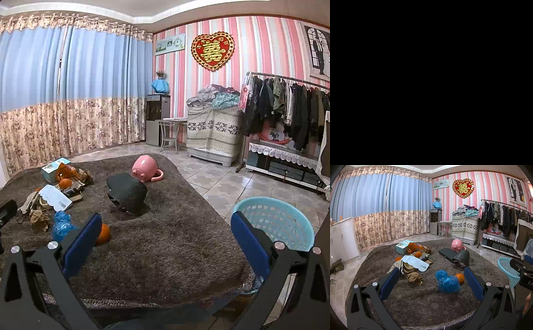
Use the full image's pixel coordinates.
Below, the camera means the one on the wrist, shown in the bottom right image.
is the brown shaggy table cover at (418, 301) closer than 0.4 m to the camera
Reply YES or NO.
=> YES
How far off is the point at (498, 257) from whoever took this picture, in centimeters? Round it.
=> 130 cm
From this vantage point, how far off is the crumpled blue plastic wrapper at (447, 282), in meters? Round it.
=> 0.20 m
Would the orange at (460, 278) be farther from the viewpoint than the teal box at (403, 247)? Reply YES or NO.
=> NO
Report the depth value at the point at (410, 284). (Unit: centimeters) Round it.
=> 25 cm
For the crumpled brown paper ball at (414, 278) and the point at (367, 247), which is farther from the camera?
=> the point at (367, 247)
